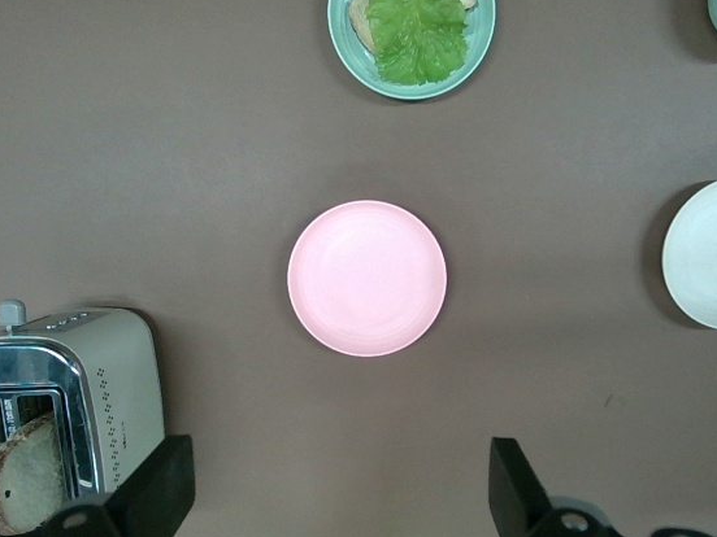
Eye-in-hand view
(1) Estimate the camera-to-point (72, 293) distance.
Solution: roughly 66.7cm
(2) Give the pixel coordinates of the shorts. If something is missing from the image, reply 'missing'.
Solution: missing
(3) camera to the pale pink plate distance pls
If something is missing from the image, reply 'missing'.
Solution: roughly 65.3cm
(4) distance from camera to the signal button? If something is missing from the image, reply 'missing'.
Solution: missing
